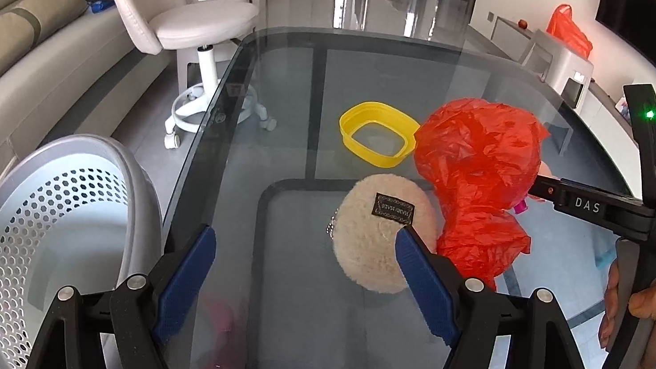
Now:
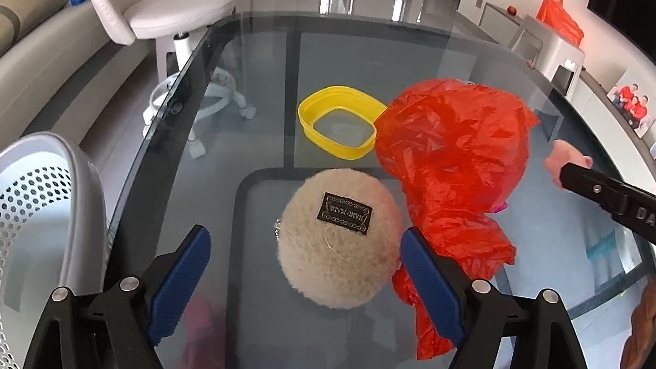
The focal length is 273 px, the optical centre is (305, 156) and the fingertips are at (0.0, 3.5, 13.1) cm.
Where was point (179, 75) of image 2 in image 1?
[212, 86]
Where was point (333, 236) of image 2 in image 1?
[386, 228]
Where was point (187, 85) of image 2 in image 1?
[225, 95]
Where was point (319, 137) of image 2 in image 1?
[358, 146]
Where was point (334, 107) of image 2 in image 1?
[369, 121]
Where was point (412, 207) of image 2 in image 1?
[444, 206]
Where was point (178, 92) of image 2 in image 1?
[219, 102]
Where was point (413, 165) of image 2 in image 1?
[446, 170]
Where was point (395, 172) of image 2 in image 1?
[429, 177]
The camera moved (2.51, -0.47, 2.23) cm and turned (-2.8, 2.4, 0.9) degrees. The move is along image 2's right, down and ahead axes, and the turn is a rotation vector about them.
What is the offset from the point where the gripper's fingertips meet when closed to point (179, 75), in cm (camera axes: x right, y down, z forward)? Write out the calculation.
Match in image 1: (212, 86)
Lens distortion: too large to triangulate
Depth ≈ 28.3 cm
Right of the camera ≈ -14.7 cm
Down from the camera ≈ -9.3 cm
Offset = (right, down, depth) - fingertips = (-14.7, -9.3, 28.3) - (0.0, 3.5, 13.1) = (-14.7, -12.8, 15.2) cm
Between the fingers? no
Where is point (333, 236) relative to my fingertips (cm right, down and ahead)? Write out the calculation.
Match in image 1: (386, 228)
Lens distortion: too large to triangulate
Depth ≈ 11.7 cm
Right of the camera ≈ 1.2 cm
Down from the camera ≈ 3.6 cm
Offset = (right, down, depth) - fingertips = (1.2, 3.6, 11.7) - (0.0, 3.5, 13.1) = (1.2, 0.1, -1.4) cm
Between the fingers? yes
